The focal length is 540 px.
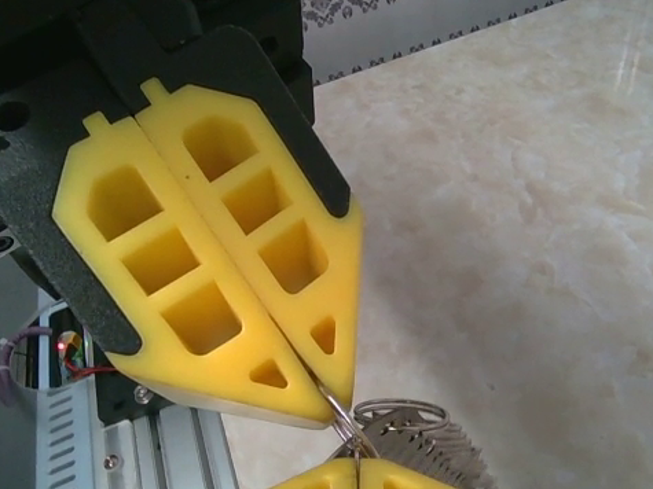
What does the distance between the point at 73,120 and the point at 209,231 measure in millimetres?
29

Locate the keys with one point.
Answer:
(461,455)

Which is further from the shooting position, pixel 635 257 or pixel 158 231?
pixel 635 257

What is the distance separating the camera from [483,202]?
18.38 inches

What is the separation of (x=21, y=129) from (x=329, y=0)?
25.18 inches

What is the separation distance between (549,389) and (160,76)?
320 millimetres

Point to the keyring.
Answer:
(345,422)

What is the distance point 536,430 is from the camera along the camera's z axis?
31.9cm

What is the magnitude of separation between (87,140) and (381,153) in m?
0.467

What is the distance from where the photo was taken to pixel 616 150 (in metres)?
0.482

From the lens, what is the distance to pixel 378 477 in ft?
0.262

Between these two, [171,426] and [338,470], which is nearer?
[338,470]

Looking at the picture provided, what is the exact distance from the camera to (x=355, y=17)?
692 mm

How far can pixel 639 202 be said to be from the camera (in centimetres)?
43.3

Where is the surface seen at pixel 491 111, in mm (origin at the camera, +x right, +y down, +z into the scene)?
(170, -136, 558)

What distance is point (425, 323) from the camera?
39.1 cm

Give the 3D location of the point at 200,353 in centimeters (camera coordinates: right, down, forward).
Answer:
(-2.3, 2.0, 10.0)

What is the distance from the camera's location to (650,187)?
0.441m

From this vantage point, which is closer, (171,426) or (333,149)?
(171,426)
